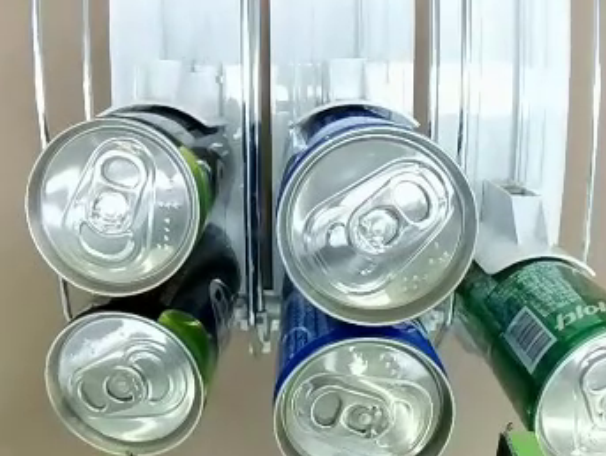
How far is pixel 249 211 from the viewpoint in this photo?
29.7 centimetres

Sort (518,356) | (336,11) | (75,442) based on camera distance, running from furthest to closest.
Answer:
(75,442), (336,11), (518,356)

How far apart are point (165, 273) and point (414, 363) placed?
75 mm

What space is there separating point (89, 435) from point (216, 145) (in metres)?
0.118

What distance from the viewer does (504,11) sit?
274mm

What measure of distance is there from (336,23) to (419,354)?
166 mm

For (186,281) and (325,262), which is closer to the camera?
(325,262)

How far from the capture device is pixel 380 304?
0.163 metres

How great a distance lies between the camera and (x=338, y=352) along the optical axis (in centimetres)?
16.9

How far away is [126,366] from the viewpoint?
188 mm

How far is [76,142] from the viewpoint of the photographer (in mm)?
173

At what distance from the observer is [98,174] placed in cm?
17.3

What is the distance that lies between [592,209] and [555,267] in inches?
3.81

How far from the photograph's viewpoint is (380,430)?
0.174 metres

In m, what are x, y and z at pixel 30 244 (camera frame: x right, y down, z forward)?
(-0.138, 0.007, 0.306)

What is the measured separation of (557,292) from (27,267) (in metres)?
0.251

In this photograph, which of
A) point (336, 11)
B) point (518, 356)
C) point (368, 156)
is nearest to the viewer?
point (368, 156)

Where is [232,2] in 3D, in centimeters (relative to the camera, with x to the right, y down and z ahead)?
(-3.0, -10.1, 27.3)

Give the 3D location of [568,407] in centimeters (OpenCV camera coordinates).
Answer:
(7.9, 5.1, 17.3)

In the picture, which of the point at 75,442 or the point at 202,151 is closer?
the point at 202,151

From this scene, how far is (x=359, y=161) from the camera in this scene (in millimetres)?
158

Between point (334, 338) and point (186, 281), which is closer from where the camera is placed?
point (334, 338)

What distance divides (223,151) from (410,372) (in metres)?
0.142
